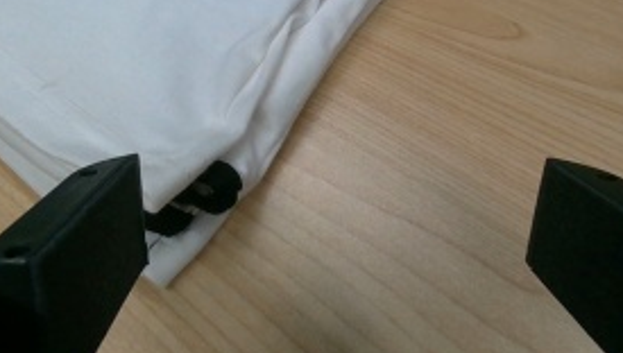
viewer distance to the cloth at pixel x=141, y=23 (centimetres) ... 17.3
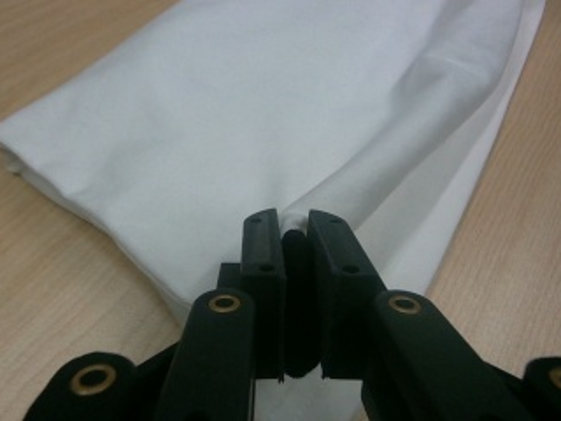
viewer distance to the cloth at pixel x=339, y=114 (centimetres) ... 19.1
